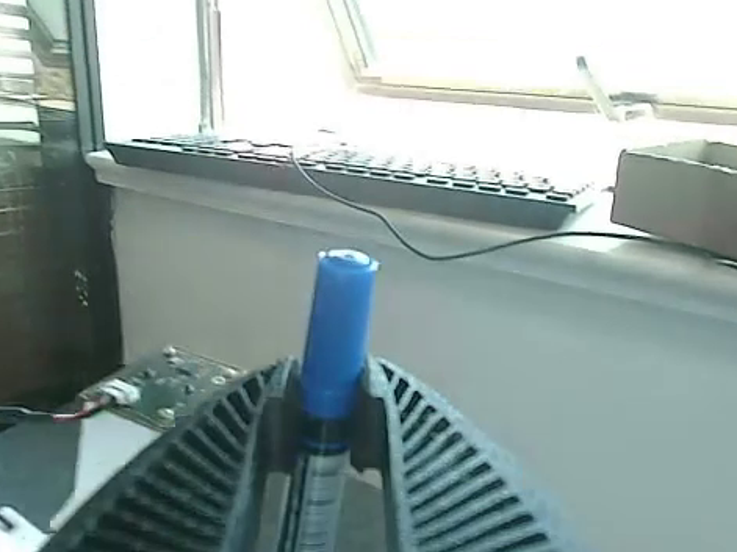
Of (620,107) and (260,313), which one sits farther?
(620,107)

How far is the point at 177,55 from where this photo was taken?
0.869m

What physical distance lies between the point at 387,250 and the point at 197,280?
257 mm

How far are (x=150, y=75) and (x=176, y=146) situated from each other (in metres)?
0.229

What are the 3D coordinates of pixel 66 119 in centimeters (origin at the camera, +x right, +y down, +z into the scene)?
(-33.6, -17.4, 78.0)

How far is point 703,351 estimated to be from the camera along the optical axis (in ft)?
1.508

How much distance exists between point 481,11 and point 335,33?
0.837 feet

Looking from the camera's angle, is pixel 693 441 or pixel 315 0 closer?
pixel 693 441

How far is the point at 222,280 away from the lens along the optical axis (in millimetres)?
728

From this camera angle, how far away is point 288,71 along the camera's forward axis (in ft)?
3.384

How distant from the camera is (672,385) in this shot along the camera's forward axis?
0.480 meters

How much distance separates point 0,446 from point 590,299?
0.590 meters

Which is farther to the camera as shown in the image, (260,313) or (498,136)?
(498,136)

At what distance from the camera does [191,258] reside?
2.453 ft

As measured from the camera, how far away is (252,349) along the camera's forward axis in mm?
731

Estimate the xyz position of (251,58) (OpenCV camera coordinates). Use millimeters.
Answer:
(-163, -303, 969)

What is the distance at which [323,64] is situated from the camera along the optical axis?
1.089 m
